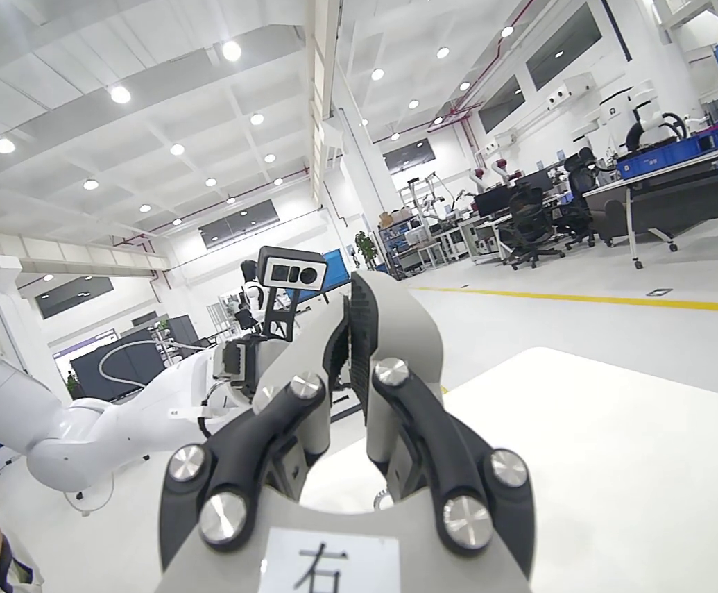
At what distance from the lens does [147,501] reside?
2504 millimetres

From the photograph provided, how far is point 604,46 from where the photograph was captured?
4.581 meters

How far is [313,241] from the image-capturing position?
6.721 metres

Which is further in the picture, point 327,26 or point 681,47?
point 681,47

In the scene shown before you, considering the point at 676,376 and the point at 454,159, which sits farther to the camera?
the point at 454,159

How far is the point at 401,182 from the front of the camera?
6741 millimetres

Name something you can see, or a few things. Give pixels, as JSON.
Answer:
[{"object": "small metal ring", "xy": [381, 497]}]

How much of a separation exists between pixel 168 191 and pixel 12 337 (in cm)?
309.4

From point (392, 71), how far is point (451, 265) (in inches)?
139.72

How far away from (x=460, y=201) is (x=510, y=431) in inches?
265.32

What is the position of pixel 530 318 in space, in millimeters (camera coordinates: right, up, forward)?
(1471, -177, 2852)

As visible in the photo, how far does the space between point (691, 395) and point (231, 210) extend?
22.947ft

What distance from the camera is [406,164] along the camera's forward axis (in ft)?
22.160

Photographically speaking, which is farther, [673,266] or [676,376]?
[673,266]

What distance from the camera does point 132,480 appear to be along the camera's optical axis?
3.090 m

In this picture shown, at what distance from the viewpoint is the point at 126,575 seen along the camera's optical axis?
174.7 cm

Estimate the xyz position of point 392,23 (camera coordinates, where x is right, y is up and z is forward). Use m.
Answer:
(0.428, 3.173, 3.724)

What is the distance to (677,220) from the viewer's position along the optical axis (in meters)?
2.597
